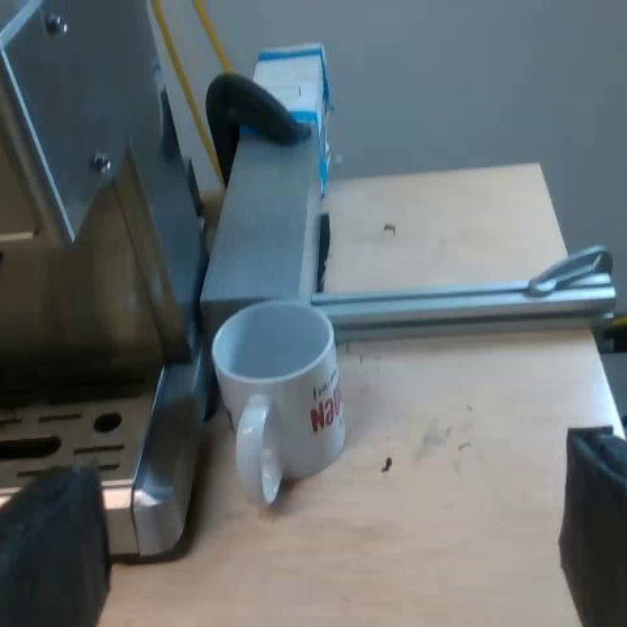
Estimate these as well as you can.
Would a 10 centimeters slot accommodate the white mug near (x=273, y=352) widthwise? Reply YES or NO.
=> YES
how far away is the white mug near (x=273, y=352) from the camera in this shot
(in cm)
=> about 56.9 centimeters
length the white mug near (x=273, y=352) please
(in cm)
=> about 12.5 centimeters
